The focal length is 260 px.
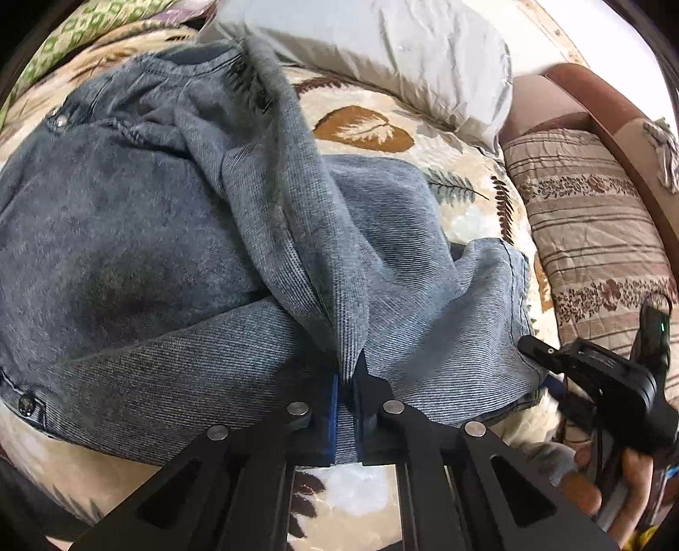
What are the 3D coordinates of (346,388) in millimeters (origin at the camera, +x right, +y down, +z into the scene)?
(2, 39, 98)

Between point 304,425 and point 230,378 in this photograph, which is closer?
point 304,425

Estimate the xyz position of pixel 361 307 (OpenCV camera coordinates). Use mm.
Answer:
(8, 8, 106)

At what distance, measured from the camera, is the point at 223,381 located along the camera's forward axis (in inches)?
3.66

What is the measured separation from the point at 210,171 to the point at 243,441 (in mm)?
138

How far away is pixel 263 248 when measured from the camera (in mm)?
114

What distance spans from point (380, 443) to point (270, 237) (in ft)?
0.306

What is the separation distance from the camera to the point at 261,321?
108 millimetres

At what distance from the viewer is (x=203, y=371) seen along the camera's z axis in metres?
0.091

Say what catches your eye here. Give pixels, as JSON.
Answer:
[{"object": "leaf-print blanket", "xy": [361, 131]}, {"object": "grey pillow", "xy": [382, 46]}, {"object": "striped brown cushion", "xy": [594, 237]}]

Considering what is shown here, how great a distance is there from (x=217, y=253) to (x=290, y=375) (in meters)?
0.069

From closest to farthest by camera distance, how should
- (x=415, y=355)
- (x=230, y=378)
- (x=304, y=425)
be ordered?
(x=304, y=425) → (x=230, y=378) → (x=415, y=355)

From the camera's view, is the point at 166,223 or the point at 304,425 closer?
the point at 304,425

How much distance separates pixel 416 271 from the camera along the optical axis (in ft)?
0.484

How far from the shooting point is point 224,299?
0.118 metres

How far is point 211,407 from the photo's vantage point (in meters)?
0.087

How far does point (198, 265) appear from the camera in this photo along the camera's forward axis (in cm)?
11.4

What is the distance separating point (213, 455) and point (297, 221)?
0.305 ft
